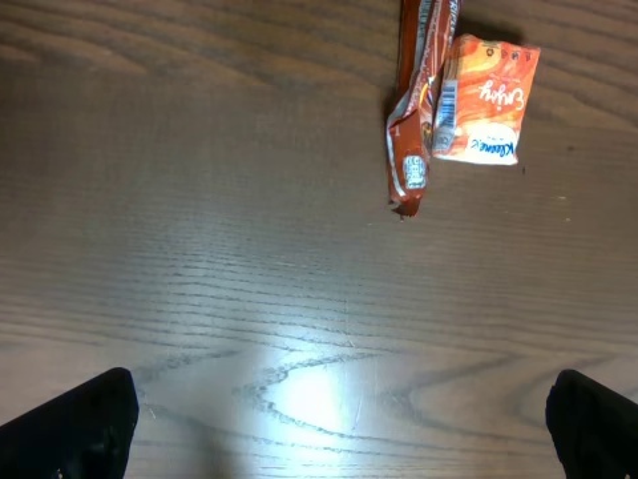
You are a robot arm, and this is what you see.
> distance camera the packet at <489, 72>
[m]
The depth is 0.257 metres.
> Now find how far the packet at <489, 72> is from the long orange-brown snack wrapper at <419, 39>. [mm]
My estimate is 47 millimetres.
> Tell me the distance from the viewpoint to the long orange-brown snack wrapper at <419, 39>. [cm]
The depth is 25.0 centimetres.
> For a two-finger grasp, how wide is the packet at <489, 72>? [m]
About 0.054 metres across.
